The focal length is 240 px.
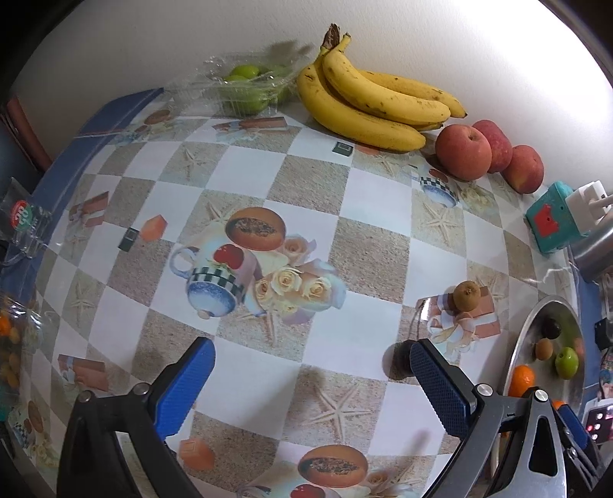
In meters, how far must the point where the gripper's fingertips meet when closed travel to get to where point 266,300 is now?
0.052

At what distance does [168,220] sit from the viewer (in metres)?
0.189

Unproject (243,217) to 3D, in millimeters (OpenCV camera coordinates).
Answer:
(-58, -45, 192)

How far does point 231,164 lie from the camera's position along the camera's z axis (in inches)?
8.34

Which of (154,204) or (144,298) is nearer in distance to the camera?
(144,298)

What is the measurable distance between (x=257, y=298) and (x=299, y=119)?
0.225 m

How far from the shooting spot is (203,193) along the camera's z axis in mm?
200

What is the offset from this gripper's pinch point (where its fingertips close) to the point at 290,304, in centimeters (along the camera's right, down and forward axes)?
(-1.5, -1.0, 4.0)

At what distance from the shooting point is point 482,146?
18.5 cm

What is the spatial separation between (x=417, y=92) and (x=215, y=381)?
0.361m

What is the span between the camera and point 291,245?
0.611 ft

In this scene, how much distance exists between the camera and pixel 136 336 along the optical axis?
150mm

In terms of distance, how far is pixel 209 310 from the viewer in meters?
0.164

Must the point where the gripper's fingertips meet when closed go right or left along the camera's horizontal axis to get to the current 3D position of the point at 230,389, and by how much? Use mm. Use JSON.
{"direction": "left", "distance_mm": 57}

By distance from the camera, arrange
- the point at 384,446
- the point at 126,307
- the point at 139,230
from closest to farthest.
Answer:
the point at 384,446 → the point at 126,307 → the point at 139,230

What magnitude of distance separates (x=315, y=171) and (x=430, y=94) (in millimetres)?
187

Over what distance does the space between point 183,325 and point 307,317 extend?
0.096 m

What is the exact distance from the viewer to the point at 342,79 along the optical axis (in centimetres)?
18.9

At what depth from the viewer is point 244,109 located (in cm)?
23.6

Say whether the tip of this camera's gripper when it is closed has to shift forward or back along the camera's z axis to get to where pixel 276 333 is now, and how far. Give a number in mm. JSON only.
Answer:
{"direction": "forward", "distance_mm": 32}

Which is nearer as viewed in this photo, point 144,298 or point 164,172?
point 144,298

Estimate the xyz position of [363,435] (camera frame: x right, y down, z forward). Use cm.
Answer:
(3.9, 12.1, 13.8)

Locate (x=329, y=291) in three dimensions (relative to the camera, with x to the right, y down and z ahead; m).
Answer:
(0.014, 0.016, 0.175)

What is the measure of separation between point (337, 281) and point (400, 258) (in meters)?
0.058

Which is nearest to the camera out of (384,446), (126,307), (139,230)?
(384,446)

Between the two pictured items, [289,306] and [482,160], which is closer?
[289,306]

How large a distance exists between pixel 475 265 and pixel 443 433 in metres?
0.158
